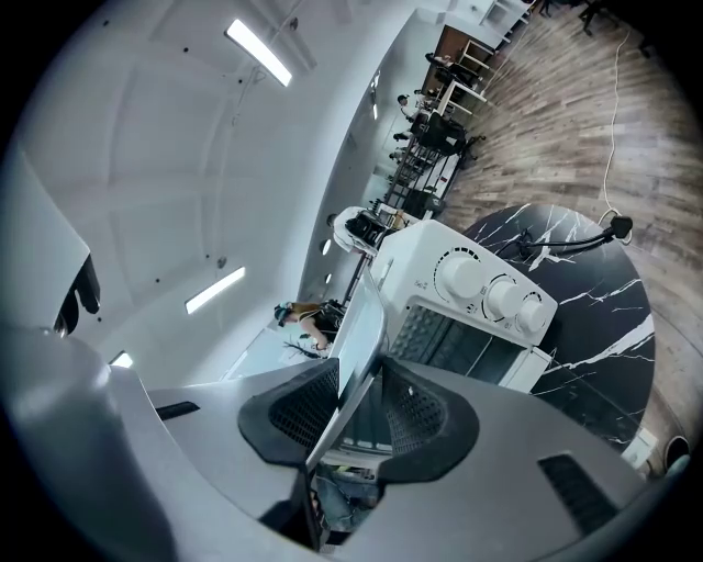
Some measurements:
### Depth-wise, the surface at [484, 164] or the surface at [231, 159]: which comes first? Answer in a sentence.
I'd say the surface at [484, 164].

### Which is nearer to the camera, would you say: the surface at [393, 398] or the surface at [243, 408]? Tell me briefly.
The surface at [243, 408], it seems.

### i need the depth for the surface at [221, 225]
Tell me briefly.
Depth: 2.57 metres.

### Which sits closer to the camera, the surface at [299, 227] or the surface at [249, 360], in this frame? Tell me briefly.
The surface at [249, 360], it seems.

